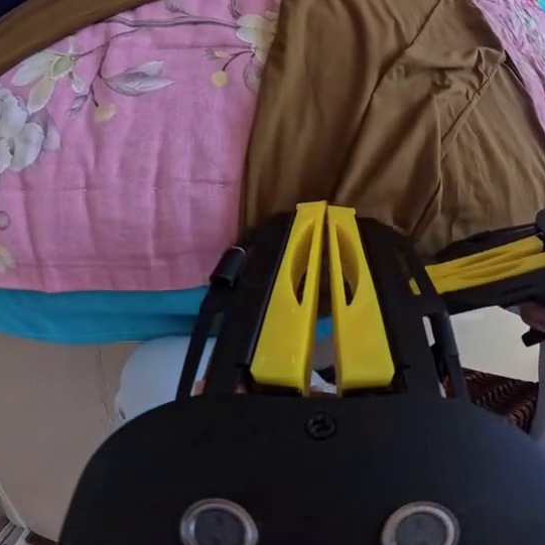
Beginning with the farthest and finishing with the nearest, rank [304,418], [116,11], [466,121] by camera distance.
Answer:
[466,121] > [116,11] > [304,418]

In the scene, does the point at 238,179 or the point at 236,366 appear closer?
the point at 236,366

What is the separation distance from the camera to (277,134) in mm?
228

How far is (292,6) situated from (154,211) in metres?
0.258

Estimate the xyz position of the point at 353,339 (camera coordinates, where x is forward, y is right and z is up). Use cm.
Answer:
(7.2, 2.0, -1.8)

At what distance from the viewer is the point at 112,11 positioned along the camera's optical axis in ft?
0.638

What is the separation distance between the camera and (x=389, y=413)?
0.171 feet

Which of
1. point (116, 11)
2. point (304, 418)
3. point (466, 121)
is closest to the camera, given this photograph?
point (304, 418)

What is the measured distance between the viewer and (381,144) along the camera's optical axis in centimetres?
24.4

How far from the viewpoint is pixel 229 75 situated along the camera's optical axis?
8.80 inches

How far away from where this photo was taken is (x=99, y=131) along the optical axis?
203 mm

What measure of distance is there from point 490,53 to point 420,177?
12.77 inches

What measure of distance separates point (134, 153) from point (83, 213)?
0.212 ft

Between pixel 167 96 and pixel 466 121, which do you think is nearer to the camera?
pixel 167 96

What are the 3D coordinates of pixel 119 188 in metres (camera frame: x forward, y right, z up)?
(0.210, -0.127, 0.060)

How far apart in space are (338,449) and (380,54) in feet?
1.191

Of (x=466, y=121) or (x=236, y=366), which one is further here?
(x=466, y=121)

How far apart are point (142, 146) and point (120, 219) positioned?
62 mm

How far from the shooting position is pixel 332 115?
0.782 feet

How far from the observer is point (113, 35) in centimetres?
20.0

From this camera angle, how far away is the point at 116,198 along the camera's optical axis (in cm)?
21.0

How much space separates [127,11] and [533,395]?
0.794 metres

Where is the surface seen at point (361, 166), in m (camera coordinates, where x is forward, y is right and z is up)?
(0.240, 0.081, 0.097)
